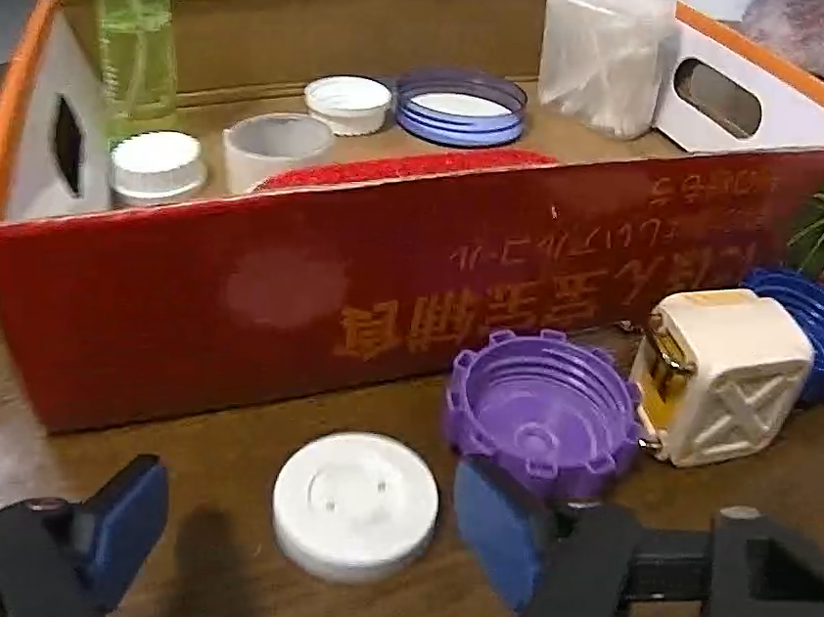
### If this image were shown on a transparent display and viewed from its back, is the white lid at (352, 499) to the left or right of the purple lid at (548, 406)? Answer in JSON.
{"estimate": "right"}

### If you spun the picture half a turn, which of the purple lid at (548, 406) or the white lid at (352, 499) would sit lower in the frame? Answer in JSON.
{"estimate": "the purple lid"}

### Is this statement false or true: the white lid at (352, 499) is not to the left of the purple lid at (548, 406)? Answer in JSON.
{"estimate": "false"}

### Trimming the picture strip by strip from its top, does the purple lid at (548, 406) survive longer than the white lid at (352, 499)? Answer in JSON.
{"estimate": "no"}

